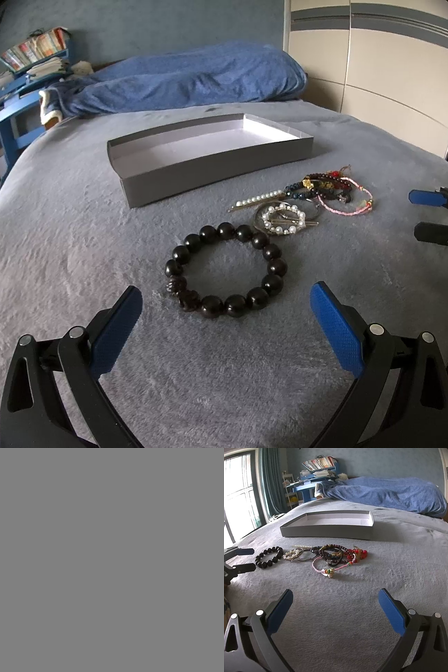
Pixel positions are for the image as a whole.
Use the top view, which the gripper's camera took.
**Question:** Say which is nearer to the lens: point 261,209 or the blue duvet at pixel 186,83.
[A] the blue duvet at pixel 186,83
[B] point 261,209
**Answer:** [B]

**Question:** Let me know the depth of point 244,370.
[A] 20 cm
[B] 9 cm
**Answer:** [B]

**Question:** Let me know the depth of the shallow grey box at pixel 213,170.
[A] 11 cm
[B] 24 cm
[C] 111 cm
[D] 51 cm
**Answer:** [B]

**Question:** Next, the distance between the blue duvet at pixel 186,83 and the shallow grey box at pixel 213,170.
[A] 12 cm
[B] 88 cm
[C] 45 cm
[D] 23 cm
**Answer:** [B]

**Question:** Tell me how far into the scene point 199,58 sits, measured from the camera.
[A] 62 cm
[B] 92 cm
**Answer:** [B]

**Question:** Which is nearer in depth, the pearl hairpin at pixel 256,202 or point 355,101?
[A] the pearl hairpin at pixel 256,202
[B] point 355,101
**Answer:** [A]

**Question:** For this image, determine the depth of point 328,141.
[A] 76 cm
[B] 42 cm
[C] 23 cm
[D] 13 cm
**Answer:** [B]

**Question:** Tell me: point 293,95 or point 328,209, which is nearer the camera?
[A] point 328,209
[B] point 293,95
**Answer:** [A]

